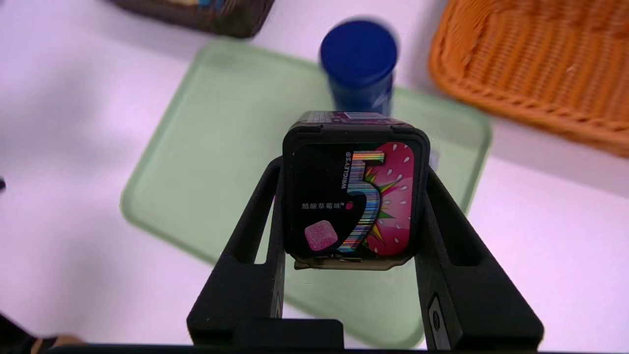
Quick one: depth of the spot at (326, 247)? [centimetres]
10.5 centimetres
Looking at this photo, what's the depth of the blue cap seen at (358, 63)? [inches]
7.6 inches
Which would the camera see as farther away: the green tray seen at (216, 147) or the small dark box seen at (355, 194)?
The green tray
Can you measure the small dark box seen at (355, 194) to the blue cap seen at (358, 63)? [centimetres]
12.0 centimetres
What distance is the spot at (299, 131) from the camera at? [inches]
3.8 inches
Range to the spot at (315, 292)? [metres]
0.332 metres
